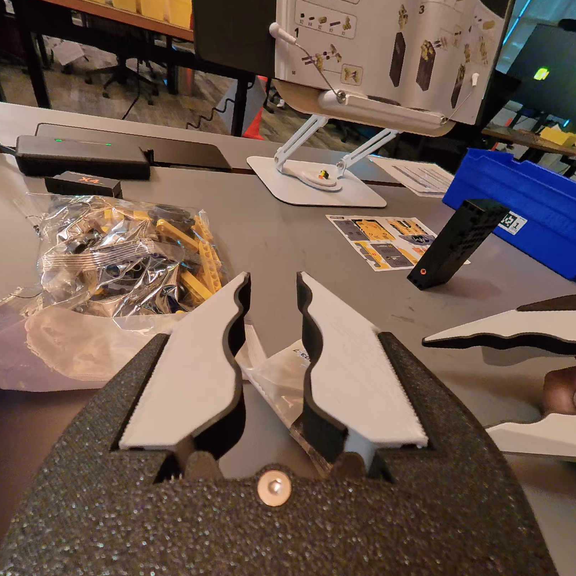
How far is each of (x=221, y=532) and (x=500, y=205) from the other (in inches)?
14.81

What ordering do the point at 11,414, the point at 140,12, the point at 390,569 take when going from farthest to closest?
the point at 140,12 → the point at 11,414 → the point at 390,569

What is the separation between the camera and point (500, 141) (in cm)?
264.7

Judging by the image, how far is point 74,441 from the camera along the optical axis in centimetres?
5.9

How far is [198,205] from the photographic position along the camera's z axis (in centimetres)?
35.9

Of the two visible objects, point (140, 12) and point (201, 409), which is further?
point (140, 12)

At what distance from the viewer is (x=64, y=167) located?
0.317 meters

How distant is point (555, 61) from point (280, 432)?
666.5 centimetres

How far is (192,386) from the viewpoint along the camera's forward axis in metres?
0.073

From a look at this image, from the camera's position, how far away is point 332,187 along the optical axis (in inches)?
20.04

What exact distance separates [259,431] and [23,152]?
365mm

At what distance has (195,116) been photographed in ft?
10.038

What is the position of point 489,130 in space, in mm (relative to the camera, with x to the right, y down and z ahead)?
(1601, -1237, 2462)

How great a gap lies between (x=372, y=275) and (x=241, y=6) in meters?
0.286

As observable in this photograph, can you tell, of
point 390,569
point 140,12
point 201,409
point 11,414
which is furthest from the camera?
point 140,12

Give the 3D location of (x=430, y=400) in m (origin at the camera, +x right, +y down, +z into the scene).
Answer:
(0.036, 0.029, 0.073)

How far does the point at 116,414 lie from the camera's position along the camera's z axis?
0.065 meters

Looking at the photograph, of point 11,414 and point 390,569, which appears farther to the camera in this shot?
point 11,414

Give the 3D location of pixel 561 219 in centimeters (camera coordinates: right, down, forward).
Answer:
(43.6, -10.6, 48.9)

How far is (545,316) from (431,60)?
35.3 cm

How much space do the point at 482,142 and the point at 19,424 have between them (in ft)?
10.348

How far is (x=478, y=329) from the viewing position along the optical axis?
0.683 ft
